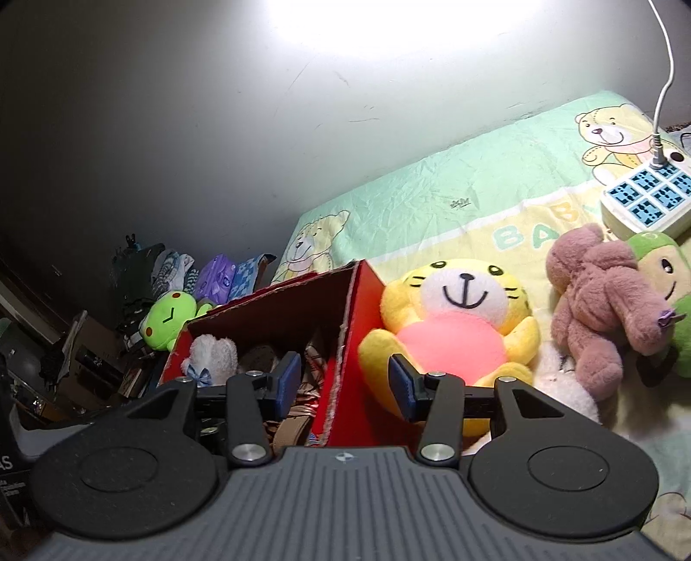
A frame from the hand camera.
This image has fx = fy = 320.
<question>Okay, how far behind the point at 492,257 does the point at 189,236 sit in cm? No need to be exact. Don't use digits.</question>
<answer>Fifty-four centimetres.</answer>
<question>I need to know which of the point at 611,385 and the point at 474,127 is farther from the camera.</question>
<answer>The point at 474,127.</answer>
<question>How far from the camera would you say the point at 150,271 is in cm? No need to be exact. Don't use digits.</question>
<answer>Seventy-three centimetres.</answer>
